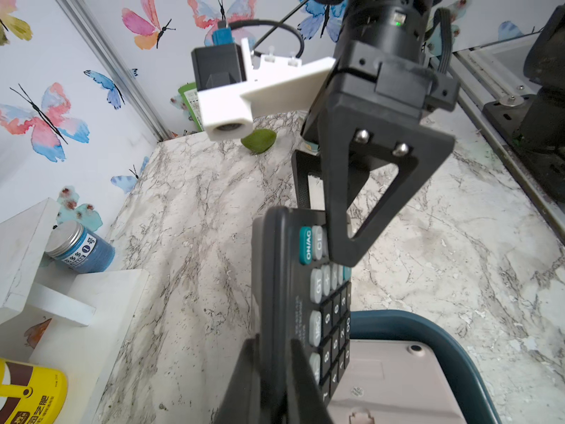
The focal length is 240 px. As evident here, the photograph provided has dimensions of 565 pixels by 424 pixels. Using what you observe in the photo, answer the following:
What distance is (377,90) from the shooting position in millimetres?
114

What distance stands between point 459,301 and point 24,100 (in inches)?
27.87

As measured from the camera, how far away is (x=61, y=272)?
1.259 ft

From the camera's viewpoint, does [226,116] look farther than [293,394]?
Yes

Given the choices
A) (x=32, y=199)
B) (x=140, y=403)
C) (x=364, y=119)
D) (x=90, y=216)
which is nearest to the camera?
(x=364, y=119)

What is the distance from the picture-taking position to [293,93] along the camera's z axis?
0.475 feet

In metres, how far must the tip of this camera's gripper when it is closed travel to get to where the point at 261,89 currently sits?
0.13

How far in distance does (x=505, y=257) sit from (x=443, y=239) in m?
0.06

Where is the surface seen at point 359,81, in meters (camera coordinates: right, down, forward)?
(0.036, -0.058, 0.116)

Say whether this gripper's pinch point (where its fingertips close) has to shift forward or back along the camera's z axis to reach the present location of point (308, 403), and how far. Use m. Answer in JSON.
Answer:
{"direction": "back", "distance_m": 0.035}

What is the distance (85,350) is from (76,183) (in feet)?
0.99

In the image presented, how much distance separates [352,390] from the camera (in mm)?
179

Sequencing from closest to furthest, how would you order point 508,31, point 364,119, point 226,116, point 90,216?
point 364,119 → point 226,116 → point 90,216 → point 508,31

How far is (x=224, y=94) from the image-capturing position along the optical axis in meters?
0.13

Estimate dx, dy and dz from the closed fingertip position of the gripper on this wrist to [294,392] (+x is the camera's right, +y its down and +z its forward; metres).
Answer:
(0.008, -0.008, -0.032)

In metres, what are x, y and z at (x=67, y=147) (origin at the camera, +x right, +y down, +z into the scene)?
(-0.424, -0.120, 0.447)

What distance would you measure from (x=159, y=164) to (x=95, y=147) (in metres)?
0.13

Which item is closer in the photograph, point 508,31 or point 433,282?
point 433,282

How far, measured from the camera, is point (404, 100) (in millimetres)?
118

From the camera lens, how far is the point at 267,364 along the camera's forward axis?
0.229 feet

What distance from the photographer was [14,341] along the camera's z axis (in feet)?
1.05

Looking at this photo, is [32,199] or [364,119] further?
[32,199]

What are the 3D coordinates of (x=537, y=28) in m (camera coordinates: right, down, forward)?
(0.519, -0.351, 0.522)

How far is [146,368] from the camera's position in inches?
11.50

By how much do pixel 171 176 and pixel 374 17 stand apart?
51.3cm

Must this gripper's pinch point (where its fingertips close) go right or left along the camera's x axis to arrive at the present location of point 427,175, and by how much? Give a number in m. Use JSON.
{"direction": "right", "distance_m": 0.074}

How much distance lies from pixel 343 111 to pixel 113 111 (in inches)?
25.89
